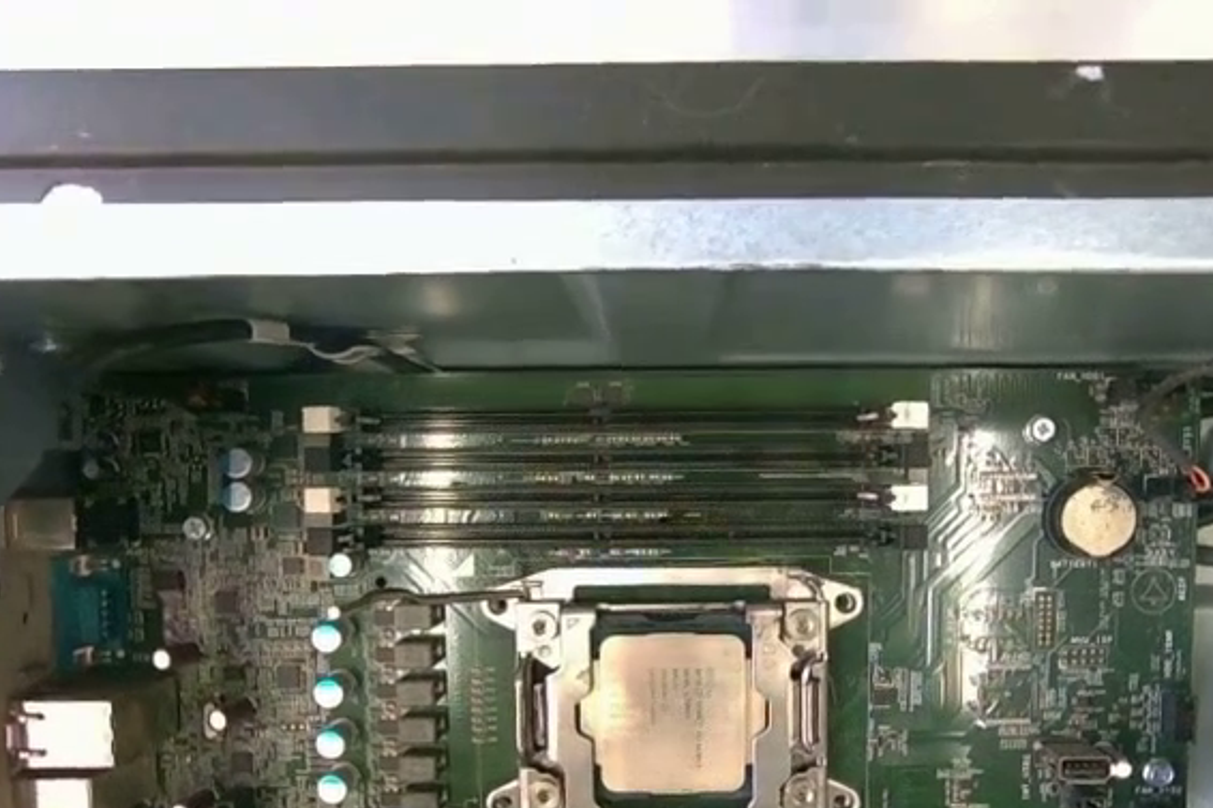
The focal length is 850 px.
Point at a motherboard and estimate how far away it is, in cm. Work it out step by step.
Pixel: (410, 637)
Edge pixels: (23, 706), (1188, 673)
Apparent size = sqrt((1188 - 23)**2 + (706 - 673)**2) = 1165 px
Real size ~ 30.4 cm
Distance = focal length * real size / apparent size = 850 * 30.4 / 1165 = 22.2 cm
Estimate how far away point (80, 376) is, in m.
0.185
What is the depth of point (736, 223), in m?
0.079
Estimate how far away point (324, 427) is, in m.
0.211
